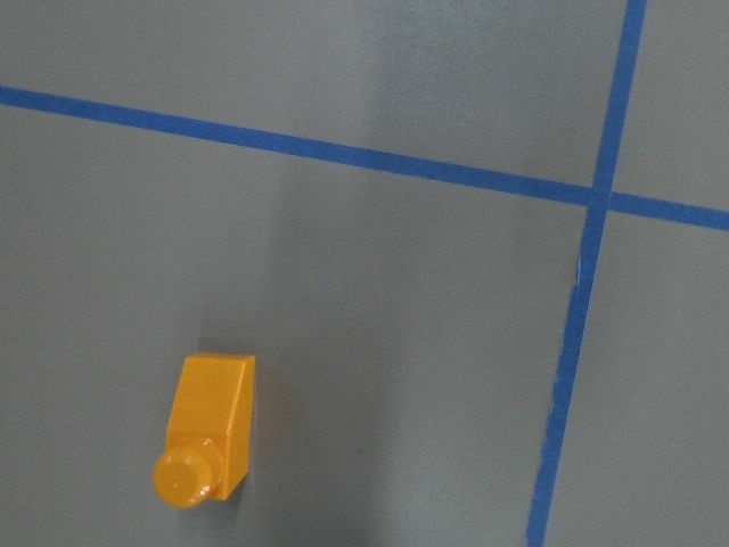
camera depth of pixel (171, 52):
11 inches
pixel (336, 452) depth from viewpoint:
11 inches
depth reading for pixel (152, 333):
11 inches
lens-to-pixel (25, 497) distance:
11 inches
